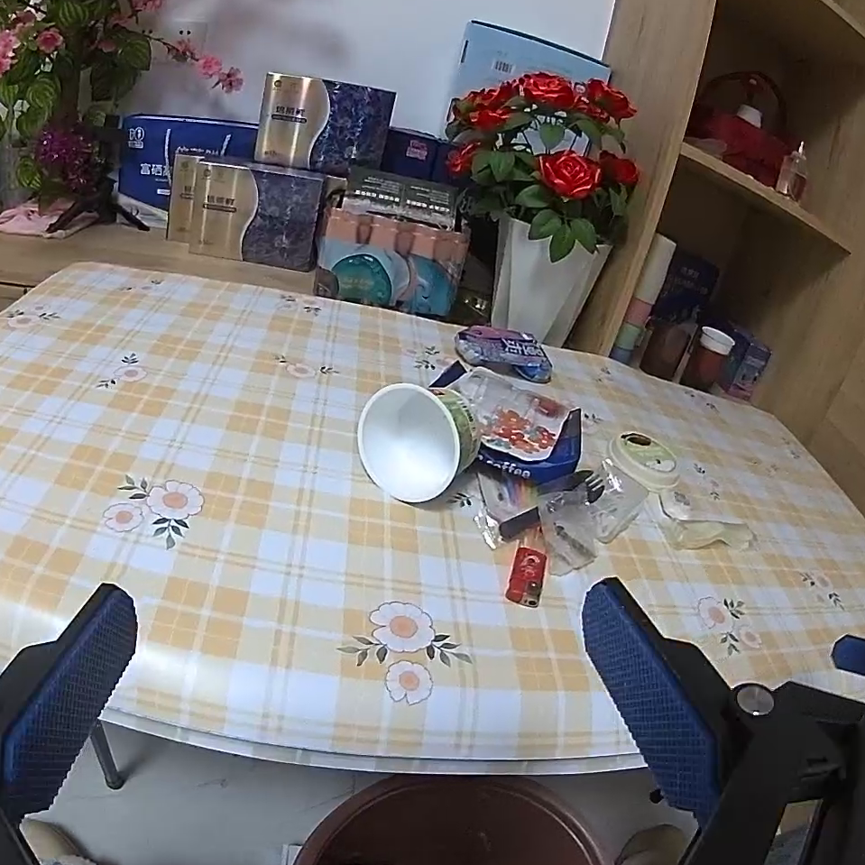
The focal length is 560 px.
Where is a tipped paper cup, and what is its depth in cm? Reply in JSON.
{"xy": [418, 445], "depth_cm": 40.6}
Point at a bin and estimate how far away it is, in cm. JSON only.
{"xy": [450, 785], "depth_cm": 37.4}
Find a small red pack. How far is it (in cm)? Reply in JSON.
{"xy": [527, 575], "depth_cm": 35.6}
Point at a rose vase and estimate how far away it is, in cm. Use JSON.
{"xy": [540, 278], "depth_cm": 74.4}
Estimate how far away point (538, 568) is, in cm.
36.2
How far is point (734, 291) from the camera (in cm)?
96.3
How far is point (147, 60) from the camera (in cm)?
82.2
